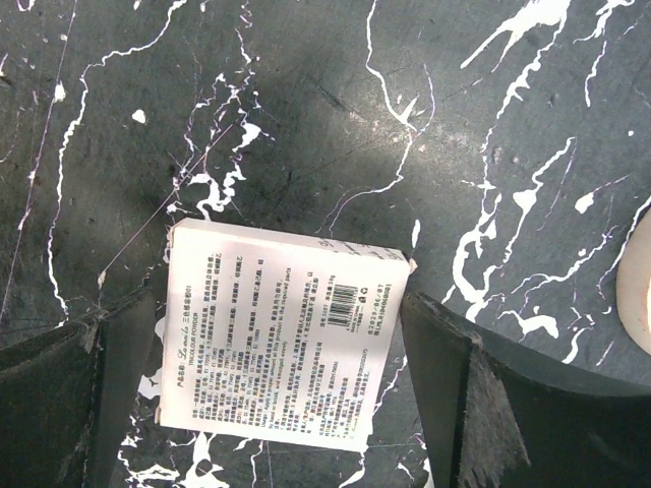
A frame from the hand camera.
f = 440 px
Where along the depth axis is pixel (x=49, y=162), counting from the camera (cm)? 14.5 cm
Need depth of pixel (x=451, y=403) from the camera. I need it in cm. 10.4 cm
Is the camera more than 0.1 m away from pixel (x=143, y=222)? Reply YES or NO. YES
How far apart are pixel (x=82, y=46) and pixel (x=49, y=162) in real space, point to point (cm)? 4.0 cm
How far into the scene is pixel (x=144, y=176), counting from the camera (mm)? 148 mm
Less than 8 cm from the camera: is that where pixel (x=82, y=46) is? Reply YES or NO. NO
